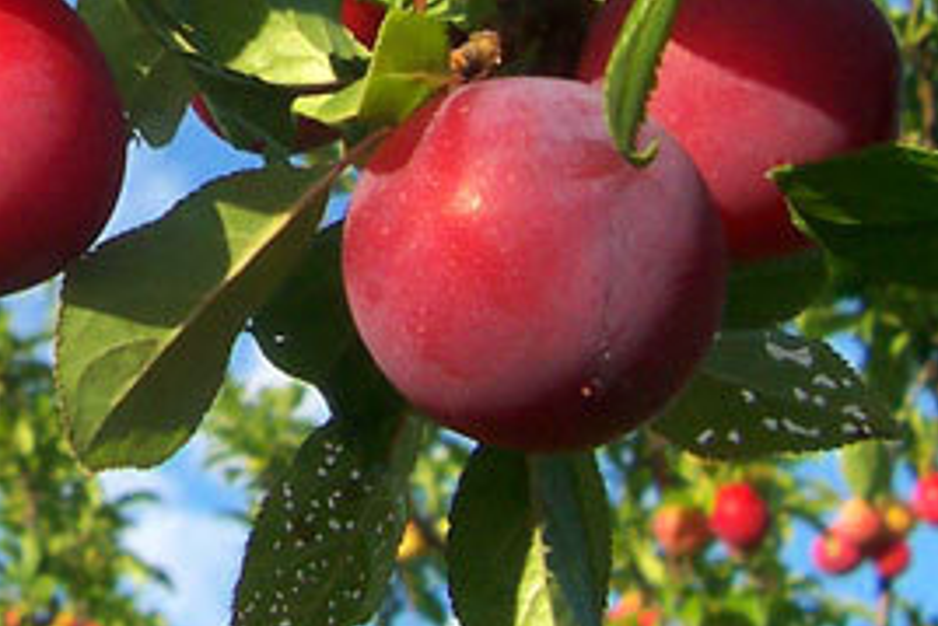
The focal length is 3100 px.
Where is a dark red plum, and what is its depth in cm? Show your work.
Location: (533, 267)
Edges: (369, 162), (694, 372)
Apparent size = √((694 - 369)² + (372 - 162)²) = 387 px
Actual size ≈ 4.2 cm
Distance = focal length × actual size / apparent size = 3100 × 4.2 / 387 = 33.6 cm
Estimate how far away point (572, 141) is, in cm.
33.6
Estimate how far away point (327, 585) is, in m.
0.389
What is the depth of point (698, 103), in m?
0.352
